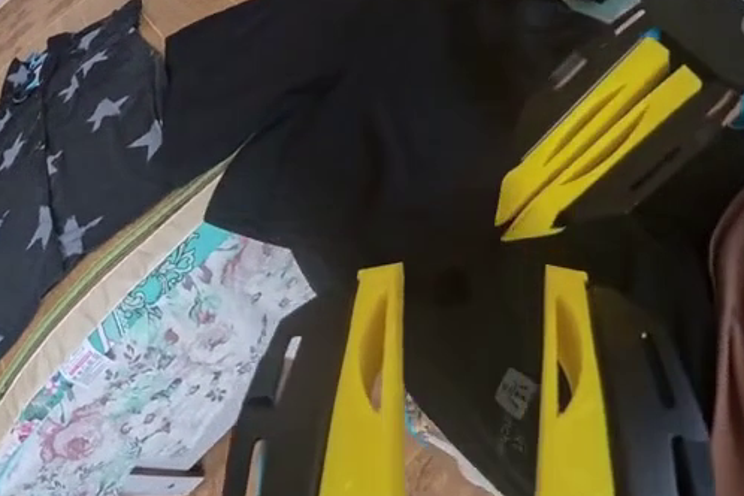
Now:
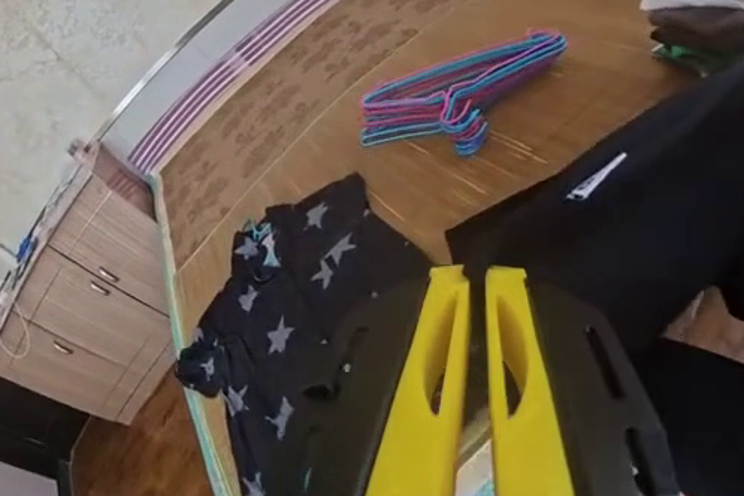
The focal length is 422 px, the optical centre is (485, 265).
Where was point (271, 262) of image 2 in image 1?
[33, 85]
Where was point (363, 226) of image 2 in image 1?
[122, 41]
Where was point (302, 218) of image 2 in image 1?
[75, 44]
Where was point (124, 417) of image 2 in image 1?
out of view
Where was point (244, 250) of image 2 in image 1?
[15, 77]
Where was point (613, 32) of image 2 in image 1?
out of view
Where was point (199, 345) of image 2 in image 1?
out of view
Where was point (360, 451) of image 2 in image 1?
on the gripper
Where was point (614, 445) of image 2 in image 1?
on the gripper
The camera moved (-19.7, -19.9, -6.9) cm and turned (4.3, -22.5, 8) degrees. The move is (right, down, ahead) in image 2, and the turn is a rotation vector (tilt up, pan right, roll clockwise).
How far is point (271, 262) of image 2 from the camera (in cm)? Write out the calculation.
In image 1: (33, 85)
Lens distortion: too large to triangulate
Estimated depth ≈ 94.1 cm
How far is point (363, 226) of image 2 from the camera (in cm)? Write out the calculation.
In image 1: (122, 41)
Lens distortion: too large to triangulate
Estimated depth ≈ 85.5 cm
